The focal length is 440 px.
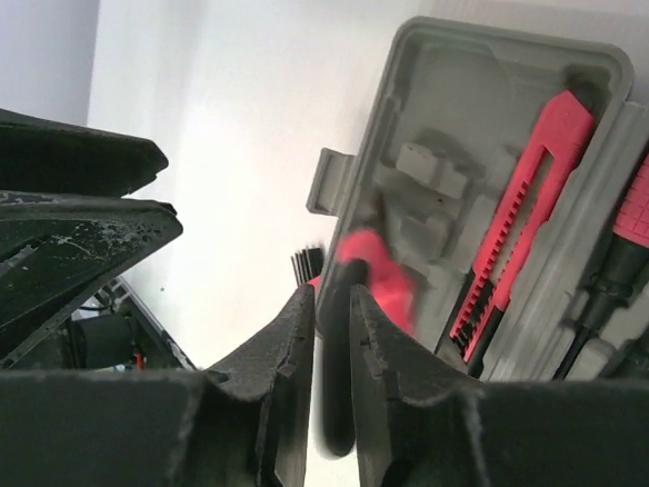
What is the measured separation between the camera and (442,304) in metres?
0.230

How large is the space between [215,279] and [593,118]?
1.094 ft

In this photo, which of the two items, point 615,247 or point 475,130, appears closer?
point 615,247

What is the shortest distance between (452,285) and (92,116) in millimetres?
577

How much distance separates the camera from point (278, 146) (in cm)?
34.2

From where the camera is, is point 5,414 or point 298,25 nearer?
point 5,414

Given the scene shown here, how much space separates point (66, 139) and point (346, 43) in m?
0.203

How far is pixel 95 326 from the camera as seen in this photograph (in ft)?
1.624

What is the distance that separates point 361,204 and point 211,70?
0.226 m

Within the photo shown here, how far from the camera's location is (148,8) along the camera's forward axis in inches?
18.76

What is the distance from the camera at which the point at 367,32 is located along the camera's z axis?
27.7cm

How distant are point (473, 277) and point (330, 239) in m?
0.118

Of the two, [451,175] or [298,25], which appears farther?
[298,25]

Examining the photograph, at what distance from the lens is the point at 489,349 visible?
0.212 m

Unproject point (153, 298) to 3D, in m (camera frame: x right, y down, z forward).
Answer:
(-0.197, 0.064, 0.507)

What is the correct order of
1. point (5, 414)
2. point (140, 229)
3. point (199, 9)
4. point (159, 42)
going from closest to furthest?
point (5, 414)
point (140, 229)
point (199, 9)
point (159, 42)

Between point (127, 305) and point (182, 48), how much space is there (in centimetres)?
31.0

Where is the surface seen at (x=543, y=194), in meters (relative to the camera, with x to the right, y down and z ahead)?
(0.100, -0.022, 0.193)

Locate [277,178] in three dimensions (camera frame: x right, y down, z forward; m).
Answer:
(-0.037, -0.052, 0.346)

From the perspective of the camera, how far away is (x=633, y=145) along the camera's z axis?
6.51 inches

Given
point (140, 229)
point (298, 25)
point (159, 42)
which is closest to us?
point (140, 229)

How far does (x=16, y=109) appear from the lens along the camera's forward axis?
617 mm

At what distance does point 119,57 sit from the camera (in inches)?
21.00
